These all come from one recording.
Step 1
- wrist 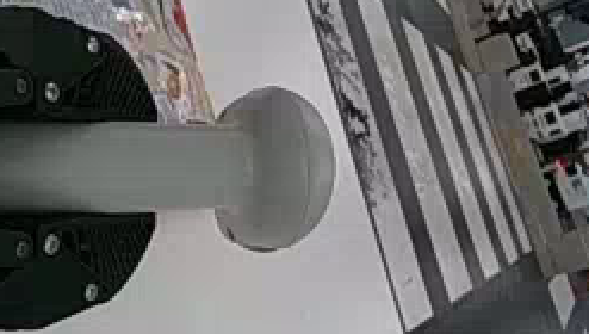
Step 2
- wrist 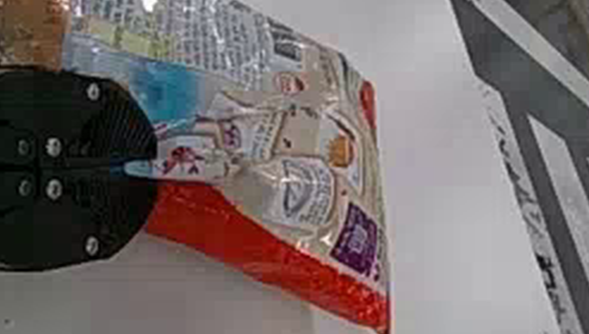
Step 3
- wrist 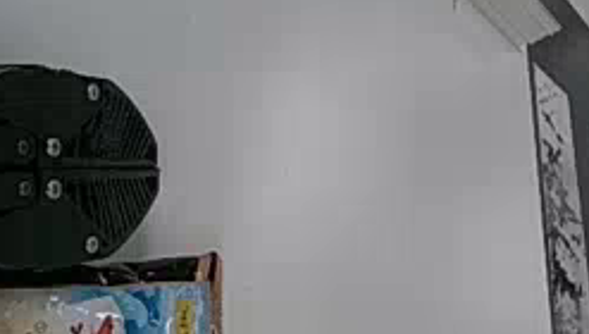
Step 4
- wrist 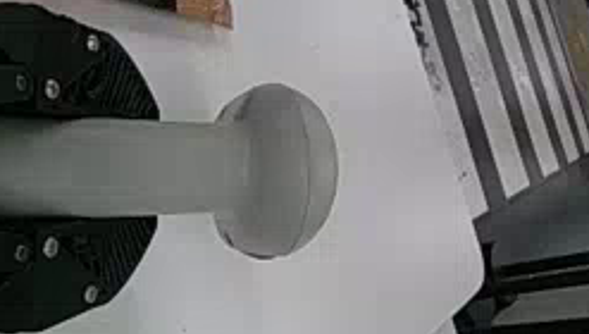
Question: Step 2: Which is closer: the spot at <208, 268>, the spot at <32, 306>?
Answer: The spot at <32, 306>.

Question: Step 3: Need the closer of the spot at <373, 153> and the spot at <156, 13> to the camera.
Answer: The spot at <156, 13>.

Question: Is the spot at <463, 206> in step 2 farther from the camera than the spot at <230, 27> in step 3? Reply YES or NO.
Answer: YES.

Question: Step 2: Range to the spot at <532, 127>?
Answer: About 324 cm.

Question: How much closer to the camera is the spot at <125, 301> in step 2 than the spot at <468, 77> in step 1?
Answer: 582 cm.

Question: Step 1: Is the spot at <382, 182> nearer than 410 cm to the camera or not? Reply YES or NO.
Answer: YES.

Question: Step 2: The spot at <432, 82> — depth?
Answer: About 54 cm.

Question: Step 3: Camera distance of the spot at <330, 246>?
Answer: About 29 cm.

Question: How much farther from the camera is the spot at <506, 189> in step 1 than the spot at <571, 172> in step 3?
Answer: 319 cm.

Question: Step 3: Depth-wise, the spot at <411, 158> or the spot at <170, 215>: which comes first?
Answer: The spot at <170, 215>.

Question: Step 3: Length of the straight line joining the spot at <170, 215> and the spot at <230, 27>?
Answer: About 11 cm.

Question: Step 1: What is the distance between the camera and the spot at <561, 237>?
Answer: About 673 cm.

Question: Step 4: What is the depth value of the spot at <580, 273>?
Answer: About 194 cm.

